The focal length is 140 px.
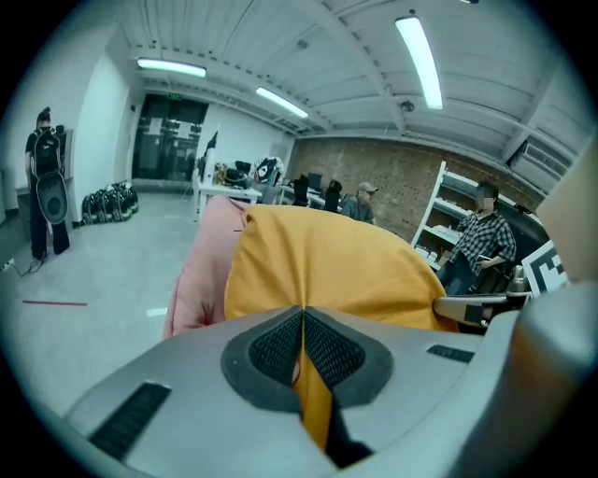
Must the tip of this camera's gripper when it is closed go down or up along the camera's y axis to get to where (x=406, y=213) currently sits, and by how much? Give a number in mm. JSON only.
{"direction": "up", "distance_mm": 533}

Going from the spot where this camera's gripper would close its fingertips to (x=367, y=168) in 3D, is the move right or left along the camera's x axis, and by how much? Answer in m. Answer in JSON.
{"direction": "right", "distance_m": 1.499}

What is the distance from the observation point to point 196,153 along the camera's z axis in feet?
9.975

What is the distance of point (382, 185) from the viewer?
2.645m

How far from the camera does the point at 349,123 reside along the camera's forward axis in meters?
2.985

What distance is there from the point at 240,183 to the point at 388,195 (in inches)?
107.84

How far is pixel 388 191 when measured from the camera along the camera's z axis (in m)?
2.573

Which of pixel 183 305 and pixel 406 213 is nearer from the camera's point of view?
pixel 183 305

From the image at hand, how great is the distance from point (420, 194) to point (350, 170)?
1.689 metres

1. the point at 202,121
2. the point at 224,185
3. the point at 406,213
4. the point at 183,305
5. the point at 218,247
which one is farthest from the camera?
the point at 202,121

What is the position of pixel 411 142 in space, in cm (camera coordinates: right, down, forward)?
(220.8, -192.2, 207.3)

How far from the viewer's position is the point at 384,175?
2.590 m

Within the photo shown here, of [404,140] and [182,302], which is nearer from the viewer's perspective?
[182,302]

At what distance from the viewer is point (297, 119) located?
3360 millimetres

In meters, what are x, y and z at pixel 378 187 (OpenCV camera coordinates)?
(1.662, -1.093, 2.711)

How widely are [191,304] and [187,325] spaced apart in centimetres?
4.2

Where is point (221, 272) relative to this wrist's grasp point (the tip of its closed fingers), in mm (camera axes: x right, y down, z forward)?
(-190, 25, 186)

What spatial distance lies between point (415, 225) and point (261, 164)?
2809mm

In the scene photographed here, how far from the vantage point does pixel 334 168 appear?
137.68 inches

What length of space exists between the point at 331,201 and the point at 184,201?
3.242 meters

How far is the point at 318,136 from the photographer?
3724 millimetres

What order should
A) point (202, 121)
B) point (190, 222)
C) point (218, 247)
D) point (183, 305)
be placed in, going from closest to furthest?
point (183, 305) < point (218, 247) < point (190, 222) < point (202, 121)

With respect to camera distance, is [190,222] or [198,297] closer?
[198,297]

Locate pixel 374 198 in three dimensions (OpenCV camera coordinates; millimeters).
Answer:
(1579, -862, 2804)

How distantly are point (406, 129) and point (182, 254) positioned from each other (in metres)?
4.422

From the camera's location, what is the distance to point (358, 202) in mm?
1728

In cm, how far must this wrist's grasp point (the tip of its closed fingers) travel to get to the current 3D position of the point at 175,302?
29.0
